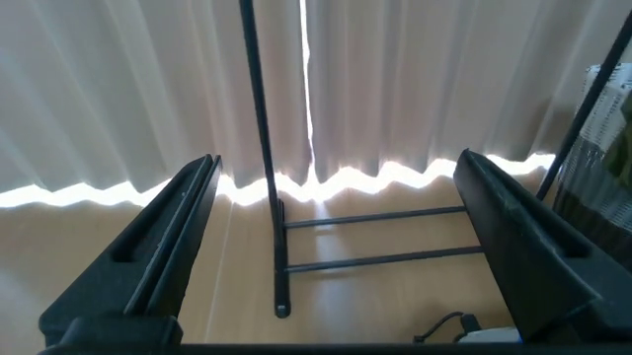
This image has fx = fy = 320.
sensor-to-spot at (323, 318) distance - 31.7 inches
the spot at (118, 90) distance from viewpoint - 37.8 inches
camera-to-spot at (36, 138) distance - 41.2 inches
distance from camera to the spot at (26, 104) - 38.0 inches
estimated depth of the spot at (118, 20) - 32.7 inches
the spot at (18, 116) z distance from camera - 39.0 inches
